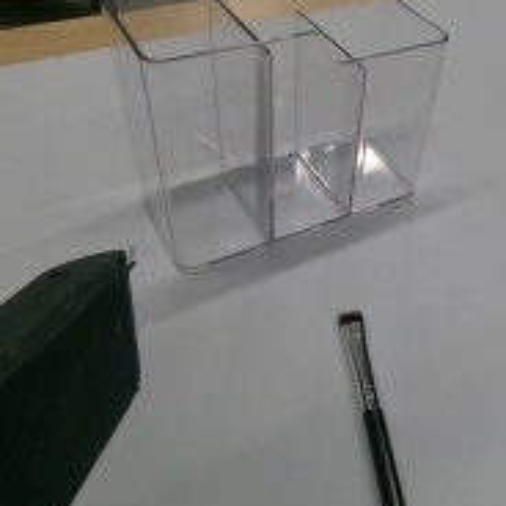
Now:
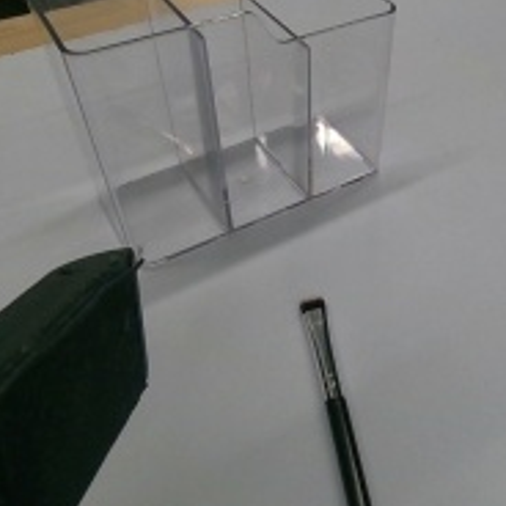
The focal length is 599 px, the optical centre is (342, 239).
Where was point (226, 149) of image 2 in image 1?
[275, 161]
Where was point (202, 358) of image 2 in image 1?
[241, 362]
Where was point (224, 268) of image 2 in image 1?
[263, 276]
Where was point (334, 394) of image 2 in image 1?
[372, 406]
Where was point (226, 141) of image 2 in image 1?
[276, 153]
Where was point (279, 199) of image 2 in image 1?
[317, 213]
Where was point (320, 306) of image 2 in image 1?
[358, 320]
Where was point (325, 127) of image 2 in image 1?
[364, 146]
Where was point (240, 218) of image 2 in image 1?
[282, 229]
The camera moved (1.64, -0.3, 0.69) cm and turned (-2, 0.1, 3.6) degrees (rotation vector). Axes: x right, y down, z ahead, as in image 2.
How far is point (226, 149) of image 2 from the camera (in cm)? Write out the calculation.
Match in image 1: (275, 161)
Lens distortion: small
With the camera's turn undone = (275, 161) rotated by (2, -0.1, -3.6) degrees = (268, 144)
Parallax in x = 268 - 226 = 42 px
Pixels from centre = 268 - 342 = -74 px
Depth = (focal length * move right - pixels from centre * move ahead) / parallax = (599 * 1.64 - (-74) * 0.69) / 42 = (982.36 - (-51.06)) / 42 = 1033.42 / 42 = 24.6 cm
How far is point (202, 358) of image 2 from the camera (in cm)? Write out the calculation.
Match in image 1: (241, 362)
Lens distortion: small
With the camera's turn undone = (241, 362) rotated by (2, -0.1, -3.6) degrees = (248, 346)
Parallax in x = 248 - 202 = 46 px
Pixels from centre = 248 - 342 = -94 px
Depth = (focal length * move right - pixels from centre * move ahead) / parallax = (599 * 1.64 - (-94) * 0.69) / 46 = (982.36 - (-64.86)) / 46 = 1047.22 / 46 = 22.8 cm
